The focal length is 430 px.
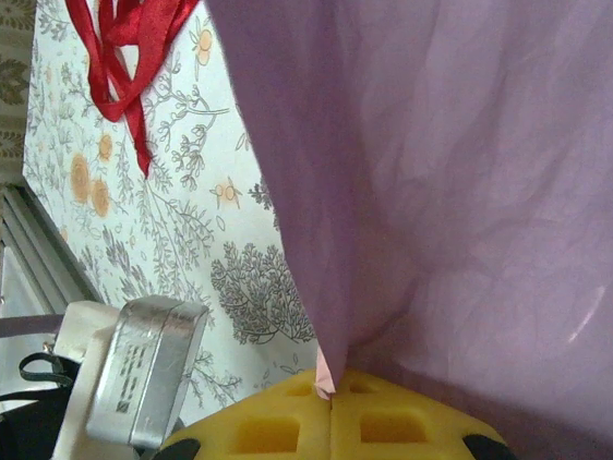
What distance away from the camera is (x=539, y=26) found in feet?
0.35

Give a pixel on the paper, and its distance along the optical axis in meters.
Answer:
(464, 183), 0.120 meters

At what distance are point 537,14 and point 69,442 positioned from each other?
0.574ft

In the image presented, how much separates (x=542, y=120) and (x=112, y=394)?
0.14m

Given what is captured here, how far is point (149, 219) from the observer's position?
10.82 inches

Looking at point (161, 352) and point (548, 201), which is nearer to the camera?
point (548, 201)

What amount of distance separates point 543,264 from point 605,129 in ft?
0.12

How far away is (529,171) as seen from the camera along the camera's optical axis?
10.9 centimetres

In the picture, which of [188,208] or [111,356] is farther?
[188,208]

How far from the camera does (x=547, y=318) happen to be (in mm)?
107

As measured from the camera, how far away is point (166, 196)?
0.26 m

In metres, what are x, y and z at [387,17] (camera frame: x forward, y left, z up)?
(0.131, -0.025, 0.066)

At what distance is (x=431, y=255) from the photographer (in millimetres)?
126

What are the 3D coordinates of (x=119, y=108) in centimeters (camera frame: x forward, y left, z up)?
(27.4, 11.9, 7.7)

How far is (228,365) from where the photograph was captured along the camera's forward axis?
229 mm

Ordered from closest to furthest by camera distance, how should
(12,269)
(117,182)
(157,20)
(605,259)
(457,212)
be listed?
(605,259) < (457,212) < (157,20) < (117,182) < (12,269)

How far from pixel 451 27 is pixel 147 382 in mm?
138

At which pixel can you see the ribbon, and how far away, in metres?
(127, 31), 0.242 metres

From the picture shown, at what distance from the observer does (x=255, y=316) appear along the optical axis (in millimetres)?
210
